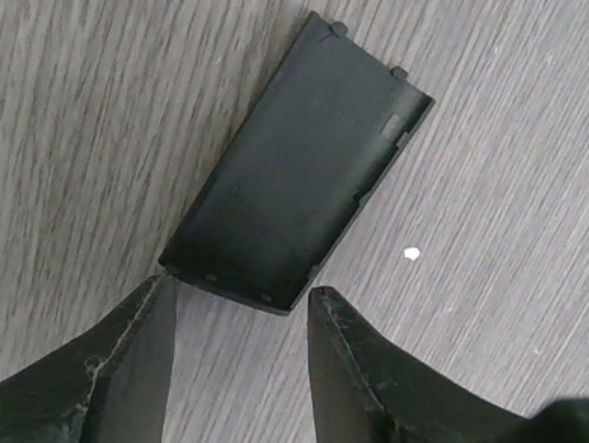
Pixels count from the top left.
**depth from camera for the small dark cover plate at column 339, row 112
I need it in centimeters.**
Roughly 14.5 centimeters

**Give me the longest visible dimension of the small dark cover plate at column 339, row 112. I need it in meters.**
Roughly 0.064 meters

